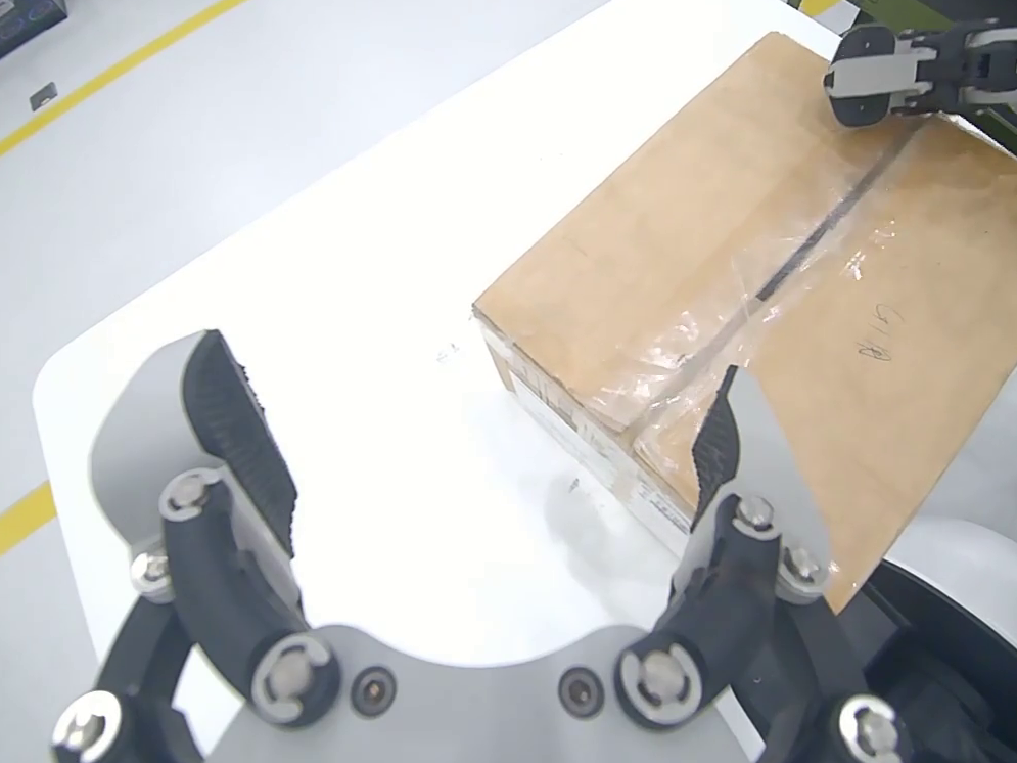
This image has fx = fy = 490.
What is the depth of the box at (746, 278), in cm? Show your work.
Actual size ≈ 24.1 cm
Opposite edges: (606, 179), (969, 435)
Size in pixels = √((969 − 606)² + (435 − 179)²) = 444 px
Distance from the camera = focal length × actual size ÷ size in pixels = 490 × 24.1 ÷ 444 = 26.6 cm
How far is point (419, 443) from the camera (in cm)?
44.1
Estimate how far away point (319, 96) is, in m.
1.579
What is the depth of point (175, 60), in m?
1.765
